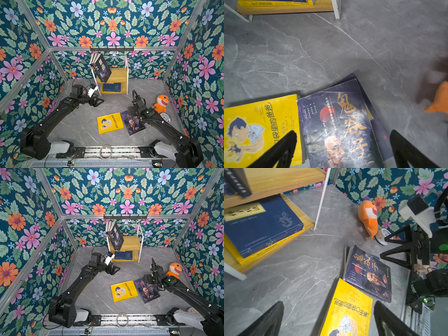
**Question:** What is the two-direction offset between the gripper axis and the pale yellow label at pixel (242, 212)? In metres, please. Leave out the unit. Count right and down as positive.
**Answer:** -0.225, -0.067

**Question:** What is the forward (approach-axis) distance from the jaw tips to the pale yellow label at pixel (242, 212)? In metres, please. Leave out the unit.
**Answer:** 0.207

